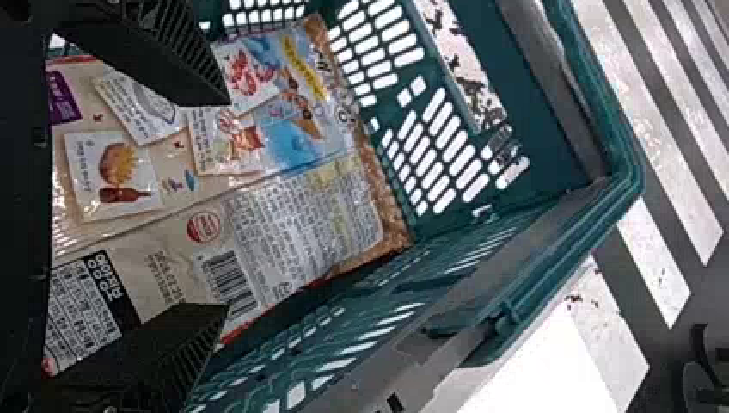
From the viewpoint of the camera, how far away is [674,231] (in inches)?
81.51

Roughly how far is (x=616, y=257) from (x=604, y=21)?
5.092ft

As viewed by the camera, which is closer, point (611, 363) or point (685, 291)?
point (611, 363)

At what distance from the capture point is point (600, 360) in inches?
58.49

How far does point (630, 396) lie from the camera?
1.521 metres

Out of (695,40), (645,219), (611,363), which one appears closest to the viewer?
(611,363)

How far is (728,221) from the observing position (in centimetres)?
245.5

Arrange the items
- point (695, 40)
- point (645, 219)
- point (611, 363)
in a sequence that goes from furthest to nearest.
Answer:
point (695, 40), point (645, 219), point (611, 363)

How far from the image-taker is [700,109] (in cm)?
273.0

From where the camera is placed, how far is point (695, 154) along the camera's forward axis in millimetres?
2488

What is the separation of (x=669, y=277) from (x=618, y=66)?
4.178 feet

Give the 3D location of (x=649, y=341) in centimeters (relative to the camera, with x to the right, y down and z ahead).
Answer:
(129.7, 62.5, 168.5)

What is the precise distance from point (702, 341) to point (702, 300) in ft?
0.876

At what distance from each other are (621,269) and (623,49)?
1510mm

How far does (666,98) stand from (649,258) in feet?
4.267

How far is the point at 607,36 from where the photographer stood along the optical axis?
228.7 cm

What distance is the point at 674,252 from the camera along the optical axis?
6.596 feet

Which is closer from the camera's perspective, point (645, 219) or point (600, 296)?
point (600, 296)

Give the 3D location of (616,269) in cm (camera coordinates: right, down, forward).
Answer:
(115.8, 29.7, 170.1)

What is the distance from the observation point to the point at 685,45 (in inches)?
114.83

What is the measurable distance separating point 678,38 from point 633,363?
2.705 m

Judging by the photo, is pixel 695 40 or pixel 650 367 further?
pixel 695 40

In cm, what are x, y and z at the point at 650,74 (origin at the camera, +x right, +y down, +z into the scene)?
(190.3, -86.6, 245.7)
